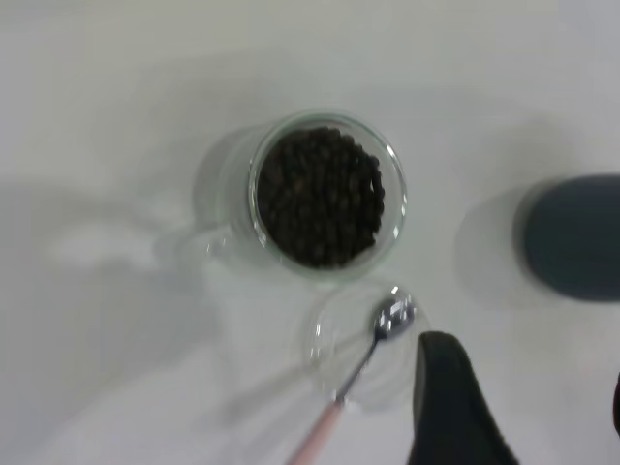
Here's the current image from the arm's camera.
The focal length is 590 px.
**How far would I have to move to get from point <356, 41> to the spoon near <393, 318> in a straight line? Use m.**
0.189 meters

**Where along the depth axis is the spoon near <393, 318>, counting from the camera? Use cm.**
40.5 centimeters

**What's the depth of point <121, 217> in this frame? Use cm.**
34.1 centimeters

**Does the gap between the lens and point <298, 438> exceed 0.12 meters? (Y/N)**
N

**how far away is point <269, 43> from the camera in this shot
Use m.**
0.378 meters

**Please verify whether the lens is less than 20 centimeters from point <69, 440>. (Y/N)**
N

